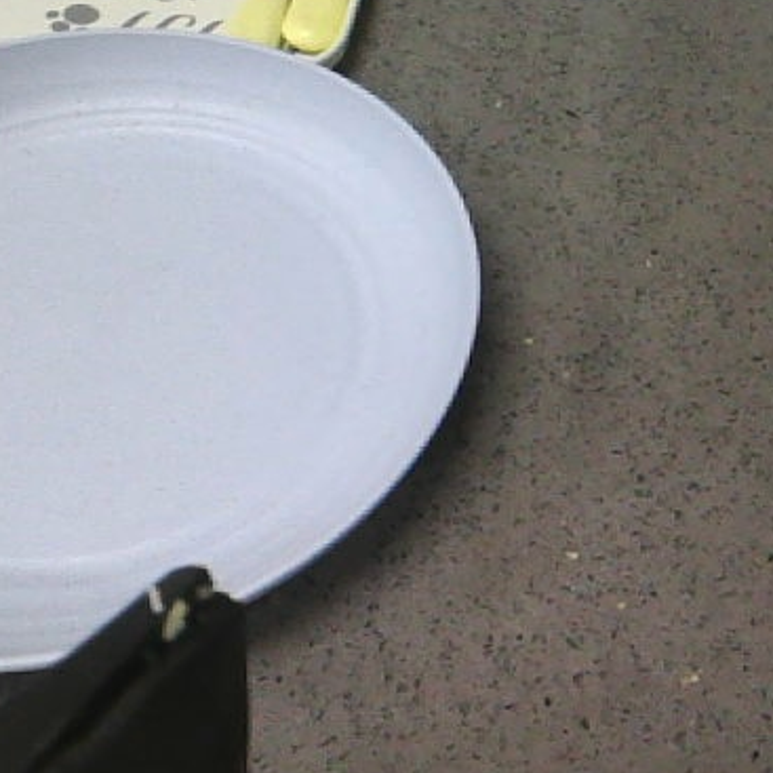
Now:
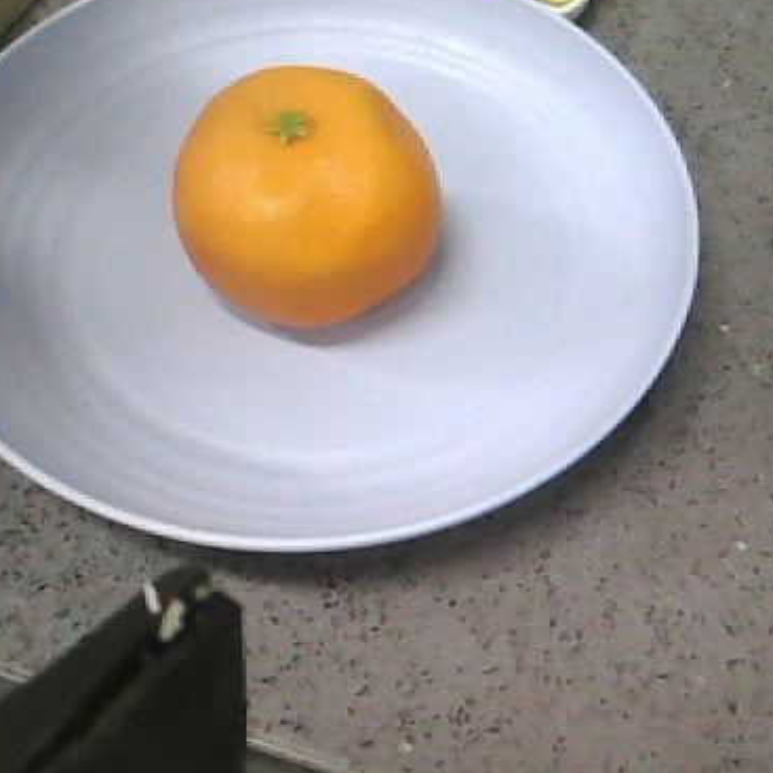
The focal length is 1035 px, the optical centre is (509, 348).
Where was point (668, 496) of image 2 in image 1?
[493, 520]
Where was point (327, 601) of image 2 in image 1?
hidden
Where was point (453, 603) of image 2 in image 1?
[280, 679]
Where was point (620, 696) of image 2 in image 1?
[467, 737]
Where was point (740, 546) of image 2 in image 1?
[572, 556]
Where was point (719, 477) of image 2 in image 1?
[542, 490]
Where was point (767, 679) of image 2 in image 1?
[615, 685]
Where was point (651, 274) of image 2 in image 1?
[440, 301]
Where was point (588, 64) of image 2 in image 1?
[350, 107]
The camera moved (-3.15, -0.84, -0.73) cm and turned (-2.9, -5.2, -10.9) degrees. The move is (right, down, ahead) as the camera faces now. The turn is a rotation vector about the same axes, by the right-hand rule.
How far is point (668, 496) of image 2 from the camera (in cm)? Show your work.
Same point in image 1: (493, 520)
Lens distortion: small
With the camera's turn undone = (493, 520) rotated by (2.9, 5.2, 10.9) degrees = (559, 470)
Shift in x = 559 − 668 = -109 px
Pixels from centre = 559 − 509 = 50 px
Depth = (focal length × move right − pixels from centre × move ahead) / shift = (1035 × (-3.15) − 50 × (-0.73)) / (-109) = (-3260.25 − (-36.5)) / (-109) = -3223.75 / (-109) = 29.6 cm
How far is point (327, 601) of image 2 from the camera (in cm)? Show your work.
Same point in image 1: hidden, so can't triangulate
Estimated depth ≈ 27.0 cm
